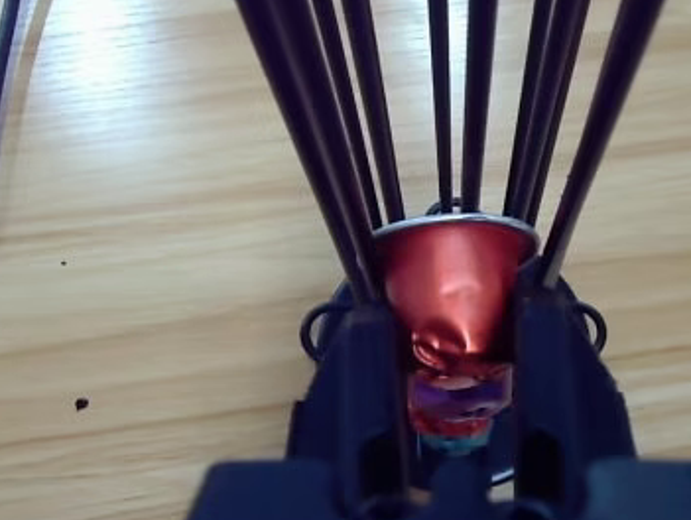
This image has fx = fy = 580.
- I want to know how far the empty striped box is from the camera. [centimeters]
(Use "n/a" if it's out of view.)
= n/a
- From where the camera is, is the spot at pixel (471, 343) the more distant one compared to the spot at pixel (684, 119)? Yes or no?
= No
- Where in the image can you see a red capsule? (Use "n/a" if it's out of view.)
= (457, 292)
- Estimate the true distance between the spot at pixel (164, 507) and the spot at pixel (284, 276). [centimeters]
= 10.0
